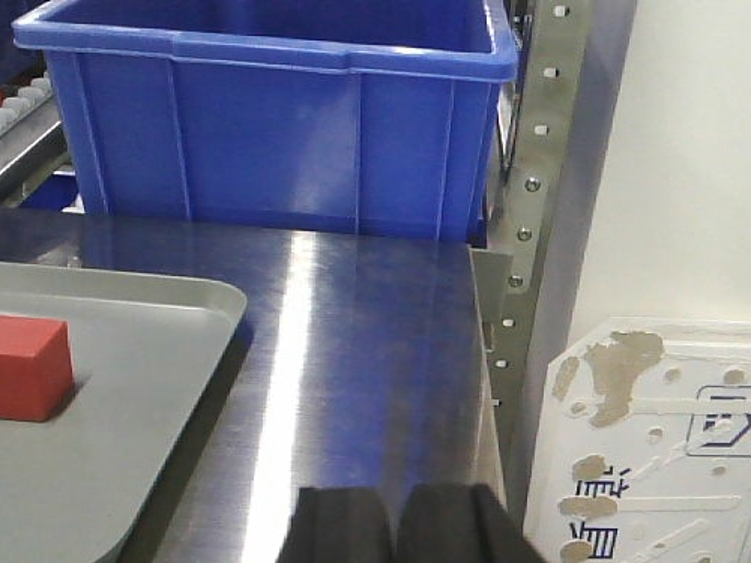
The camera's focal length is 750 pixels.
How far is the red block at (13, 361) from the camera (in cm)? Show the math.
Actual size: about 4.6 cm
Edges: (13, 317), (13, 419)
Size in pixels = 419 - 317 = 102 px
Depth = focal length * actual size / size in pixels = 750 * 4.6 / 102 = 33.8 cm
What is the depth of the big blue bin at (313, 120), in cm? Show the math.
Actual size: about 31.5 cm
Edges: (63, 120), (493, 120)
Size in pixels = 493 - 63 = 430 px
Depth = focal length * actual size / size in pixels = 750 * 31.5 / 430 = 54.9 cm
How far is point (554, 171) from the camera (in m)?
0.697
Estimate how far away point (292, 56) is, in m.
0.512
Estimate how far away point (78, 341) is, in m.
0.407
